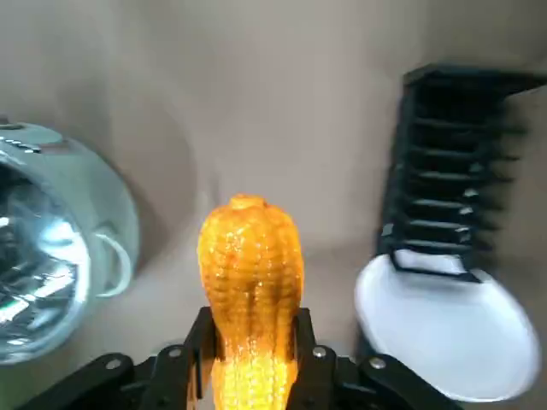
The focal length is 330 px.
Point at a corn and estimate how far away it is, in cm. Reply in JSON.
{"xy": [249, 255], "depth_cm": 12.1}
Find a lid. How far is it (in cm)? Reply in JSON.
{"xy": [44, 258], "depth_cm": 41.0}
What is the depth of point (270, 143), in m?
0.422
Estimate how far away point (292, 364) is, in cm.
13.3
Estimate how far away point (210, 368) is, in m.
0.128
